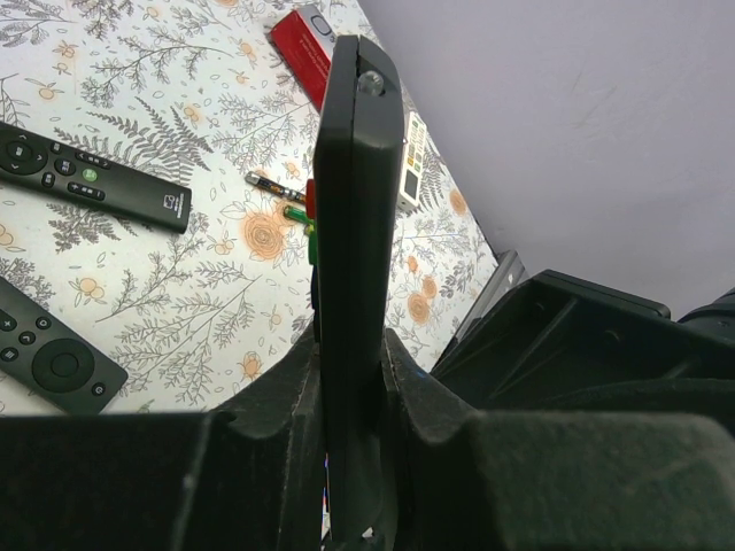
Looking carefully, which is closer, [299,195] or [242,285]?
[242,285]

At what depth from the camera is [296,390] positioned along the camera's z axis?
0.089m

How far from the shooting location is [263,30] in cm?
47.9

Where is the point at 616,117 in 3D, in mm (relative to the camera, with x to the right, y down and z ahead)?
(337, -212, 582)

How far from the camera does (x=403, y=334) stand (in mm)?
513

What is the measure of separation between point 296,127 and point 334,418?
16.70 inches

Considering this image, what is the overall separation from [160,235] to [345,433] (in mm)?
287

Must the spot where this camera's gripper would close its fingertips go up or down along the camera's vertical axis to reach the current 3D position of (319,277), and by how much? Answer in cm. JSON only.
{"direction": "up", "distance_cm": 1.8}

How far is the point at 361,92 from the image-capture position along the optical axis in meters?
0.074

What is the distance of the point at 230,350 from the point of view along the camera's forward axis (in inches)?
14.08

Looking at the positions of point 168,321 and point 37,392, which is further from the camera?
point 168,321

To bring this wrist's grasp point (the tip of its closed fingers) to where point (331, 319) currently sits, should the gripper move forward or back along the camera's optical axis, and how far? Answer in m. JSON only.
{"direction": "back", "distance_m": 0.060}

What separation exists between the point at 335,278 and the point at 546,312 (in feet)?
0.394

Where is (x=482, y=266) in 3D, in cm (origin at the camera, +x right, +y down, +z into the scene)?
(18.8, -1.9, 68.3)

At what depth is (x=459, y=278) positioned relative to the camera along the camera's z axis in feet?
2.059

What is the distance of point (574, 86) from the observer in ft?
1.932

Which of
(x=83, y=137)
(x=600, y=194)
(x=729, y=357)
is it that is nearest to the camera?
(x=729, y=357)

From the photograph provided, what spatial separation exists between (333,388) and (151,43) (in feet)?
1.302

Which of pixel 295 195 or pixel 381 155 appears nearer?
pixel 381 155

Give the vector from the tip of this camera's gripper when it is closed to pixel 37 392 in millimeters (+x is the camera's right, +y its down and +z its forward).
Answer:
(-183, 46, 105)

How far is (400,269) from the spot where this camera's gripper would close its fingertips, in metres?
0.394

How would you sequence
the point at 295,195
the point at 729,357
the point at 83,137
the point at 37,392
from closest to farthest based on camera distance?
1. the point at 729,357
2. the point at 37,392
3. the point at 83,137
4. the point at 295,195

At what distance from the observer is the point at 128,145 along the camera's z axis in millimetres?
342

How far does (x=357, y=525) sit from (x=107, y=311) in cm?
25.3

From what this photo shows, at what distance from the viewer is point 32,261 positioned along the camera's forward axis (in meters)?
0.279

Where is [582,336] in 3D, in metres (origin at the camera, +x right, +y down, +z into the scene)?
(0.079, 0.020, 0.158)

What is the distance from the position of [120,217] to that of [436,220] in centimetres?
41.4
